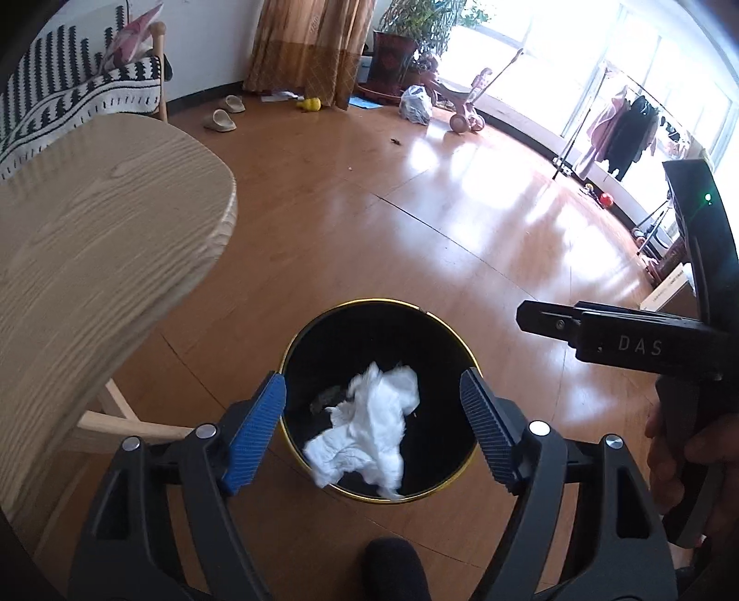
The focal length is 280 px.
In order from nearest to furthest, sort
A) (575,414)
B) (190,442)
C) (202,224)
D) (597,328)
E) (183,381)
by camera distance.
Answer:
(190,442)
(597,328)
(202,224)
(183,381)
(575,414)

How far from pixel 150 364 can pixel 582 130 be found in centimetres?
326.5

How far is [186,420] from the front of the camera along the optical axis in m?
0.420

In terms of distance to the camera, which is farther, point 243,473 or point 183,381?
point 183,381

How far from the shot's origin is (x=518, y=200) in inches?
50.90

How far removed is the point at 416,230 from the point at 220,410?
74.7 centimetres

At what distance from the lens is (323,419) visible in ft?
1.438

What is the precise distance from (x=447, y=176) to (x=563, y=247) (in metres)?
0.673

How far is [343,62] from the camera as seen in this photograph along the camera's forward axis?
4.072 ft

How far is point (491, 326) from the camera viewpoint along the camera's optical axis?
2.367ft

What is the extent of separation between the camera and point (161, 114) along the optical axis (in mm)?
701

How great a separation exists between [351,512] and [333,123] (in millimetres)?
1633

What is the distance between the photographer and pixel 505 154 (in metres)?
1.776

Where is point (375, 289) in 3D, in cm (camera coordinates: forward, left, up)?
(70.6, -1.5, 2.8)

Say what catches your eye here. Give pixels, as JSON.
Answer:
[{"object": "pale wood-grain tabletop", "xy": [83, 259]}, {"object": "crumpled white tissue", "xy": [370, 430]}]

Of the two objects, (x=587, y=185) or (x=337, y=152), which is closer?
(x=337, y=152)

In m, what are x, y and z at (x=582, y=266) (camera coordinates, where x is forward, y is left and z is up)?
(1.102, -1.045, 0.167)

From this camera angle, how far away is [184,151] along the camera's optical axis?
0.562 ft
